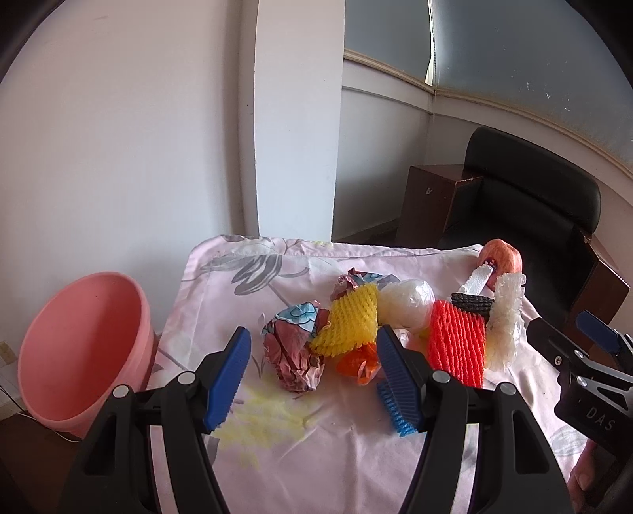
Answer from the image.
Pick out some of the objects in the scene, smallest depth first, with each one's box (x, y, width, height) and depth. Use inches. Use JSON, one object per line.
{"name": "orange plastic wrapper", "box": [336, 343, 45, 43], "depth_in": 6.9}
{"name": "clear bubble wrap", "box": [485, 273, 41, 98], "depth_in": 7.1}
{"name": "yellow foam net", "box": [311, 283, 67, 74], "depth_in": 7.6}
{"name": "crumpled patterned paper", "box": [262, 301, 67, 92], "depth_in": 7.9}
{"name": "crumpled patterned paper", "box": [330, 268, 70, 33], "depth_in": 10.2}

